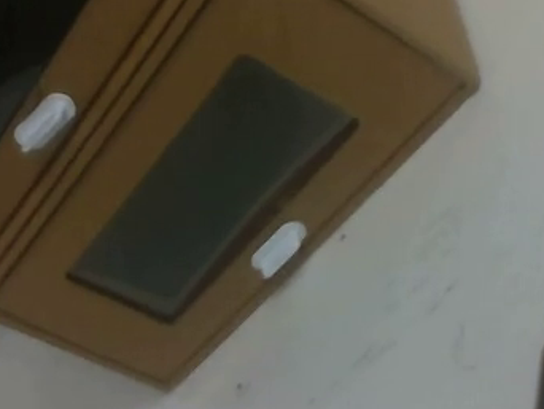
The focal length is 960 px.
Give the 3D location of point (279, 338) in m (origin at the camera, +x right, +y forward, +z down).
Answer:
(0.004, 0.539, 0.075)

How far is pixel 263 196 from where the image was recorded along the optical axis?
0.519m

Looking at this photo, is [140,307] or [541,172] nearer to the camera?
[541,172]

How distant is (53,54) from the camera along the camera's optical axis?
0.457 meters

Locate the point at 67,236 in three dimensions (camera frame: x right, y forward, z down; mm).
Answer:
(-114, 531, 18)

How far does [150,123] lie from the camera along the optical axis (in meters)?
0.483

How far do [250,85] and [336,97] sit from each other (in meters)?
0.043

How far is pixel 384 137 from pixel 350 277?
7.5 centimetres

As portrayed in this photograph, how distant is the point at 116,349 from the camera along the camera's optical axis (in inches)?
23.49

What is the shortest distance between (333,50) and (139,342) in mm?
236

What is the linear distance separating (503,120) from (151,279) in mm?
223

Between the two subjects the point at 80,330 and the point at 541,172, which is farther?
the point at 80,330

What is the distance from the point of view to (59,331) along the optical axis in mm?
584

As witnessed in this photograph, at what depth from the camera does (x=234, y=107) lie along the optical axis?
18.83 inches

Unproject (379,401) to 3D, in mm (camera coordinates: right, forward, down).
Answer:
(48, 431, 89)

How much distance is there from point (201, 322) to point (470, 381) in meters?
0.231

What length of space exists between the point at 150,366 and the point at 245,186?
161 millimetres

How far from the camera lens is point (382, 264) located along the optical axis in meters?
0.480

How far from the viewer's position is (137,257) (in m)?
0.545

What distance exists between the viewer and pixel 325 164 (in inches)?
19.88
